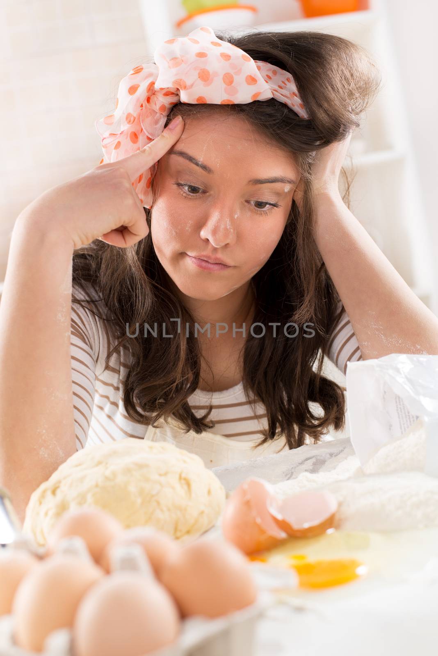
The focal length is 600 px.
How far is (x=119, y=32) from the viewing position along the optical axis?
2.14 metres

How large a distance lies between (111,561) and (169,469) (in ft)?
0.67

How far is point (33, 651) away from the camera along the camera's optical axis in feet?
0.86

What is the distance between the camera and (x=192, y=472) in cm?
50

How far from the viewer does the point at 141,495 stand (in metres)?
0.46

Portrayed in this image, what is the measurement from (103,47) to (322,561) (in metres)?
2.15

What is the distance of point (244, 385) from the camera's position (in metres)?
1.05

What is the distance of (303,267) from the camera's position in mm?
1005

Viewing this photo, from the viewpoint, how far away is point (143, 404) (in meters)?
0.97

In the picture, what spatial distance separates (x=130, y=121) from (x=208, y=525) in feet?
1.96

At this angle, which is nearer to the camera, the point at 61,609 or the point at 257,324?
the point at 61,609

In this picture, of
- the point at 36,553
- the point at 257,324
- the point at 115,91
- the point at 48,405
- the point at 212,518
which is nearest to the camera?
the point at 36,553

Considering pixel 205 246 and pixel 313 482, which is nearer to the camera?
pixel 313 482

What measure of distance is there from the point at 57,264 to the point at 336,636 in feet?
1.65

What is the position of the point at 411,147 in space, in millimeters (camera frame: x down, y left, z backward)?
(-593, -632, -1987)

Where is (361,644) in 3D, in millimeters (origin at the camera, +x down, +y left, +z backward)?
(161, -72, -307)

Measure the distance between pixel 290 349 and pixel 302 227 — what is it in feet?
0.71

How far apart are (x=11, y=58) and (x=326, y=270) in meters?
1.63

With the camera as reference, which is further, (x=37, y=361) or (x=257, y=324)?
(x=257, y=324)

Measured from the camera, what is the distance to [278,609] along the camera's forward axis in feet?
1.05

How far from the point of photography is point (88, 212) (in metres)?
0.73

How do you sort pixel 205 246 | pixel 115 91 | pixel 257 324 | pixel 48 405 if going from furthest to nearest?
1. pixel 115 91
2. pixel 257 324
3. pixel 205 246
4. pixel 48 405

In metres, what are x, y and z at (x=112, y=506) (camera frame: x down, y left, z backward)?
(0.13, 0.08, -0.45)
